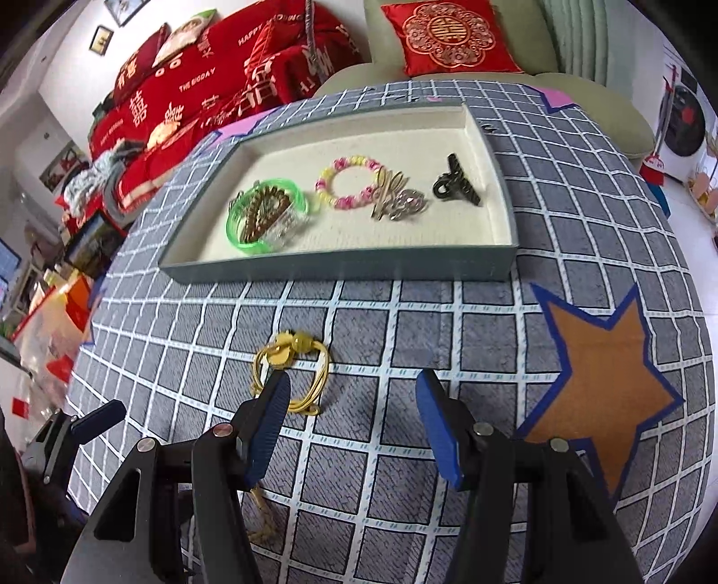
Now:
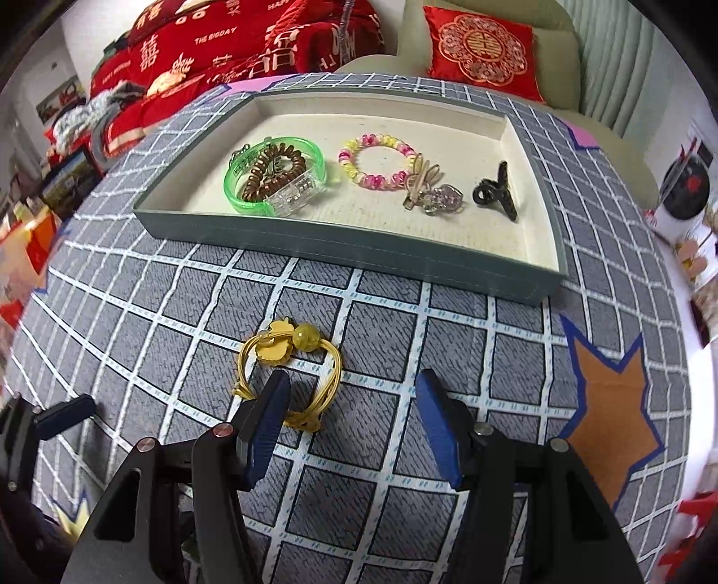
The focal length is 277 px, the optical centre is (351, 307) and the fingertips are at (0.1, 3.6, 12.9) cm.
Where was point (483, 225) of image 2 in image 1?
[446, 218]
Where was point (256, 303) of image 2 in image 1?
[264, 322]
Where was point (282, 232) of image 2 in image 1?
[277, 263]
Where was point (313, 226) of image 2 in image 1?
[299, 255]
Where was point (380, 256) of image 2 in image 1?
[356, 267]
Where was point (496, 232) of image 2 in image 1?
[459, 222]
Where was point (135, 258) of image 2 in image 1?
[167, 303]
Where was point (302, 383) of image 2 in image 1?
[304, 378]
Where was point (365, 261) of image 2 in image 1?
[344, 273]
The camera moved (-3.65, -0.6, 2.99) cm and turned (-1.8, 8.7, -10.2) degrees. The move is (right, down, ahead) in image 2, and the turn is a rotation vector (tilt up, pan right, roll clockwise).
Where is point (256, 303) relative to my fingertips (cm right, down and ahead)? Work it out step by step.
Match in image 1: (264, 322)
Lens distortion: small
With the camera's turn undone = (264, 322) rotated by (1.8, -8.7, 10.2) degrees = (215, 293)
Parallax in x = 215 - 256 = -41 px
Pixels from centre = 215 - 351 = -136 px
Depth = (focal length × move right - pixels from centre × move ahead) / parallax = (277 × (-3.65) - (-136) × 2.99) / (-41) = (-1011.05 - (-406.64)) / (-41) = -604.41 / (-41) = 14.7 cm
Right of the camera ≈ -5.3 cm
Down from the camera ≈ -0.2 cm
From the fingertips = (right, down, depth) - fingertips = (-5.3, -0.2, 14.7) - (0.1, 3.6, 12.9) = (-5.4, -3.8, 1.8) cm
Between the fingers? no
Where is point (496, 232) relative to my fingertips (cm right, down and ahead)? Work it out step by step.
Match in image 1: (459, 222)
Lens distortion: too large to triangulate
Depth ≈ 16.3 cm
Right of the camera ≈ 9.7 cm
Down from the camera ≈ -5.0 cm
From the fingertips = (right, down, depth) - fingertips = (9.7, -5.0, 16.3) - (0.1, 3.6, 12.9) = (9.6, -8.6, 3.4) cm
Between the fingers? no
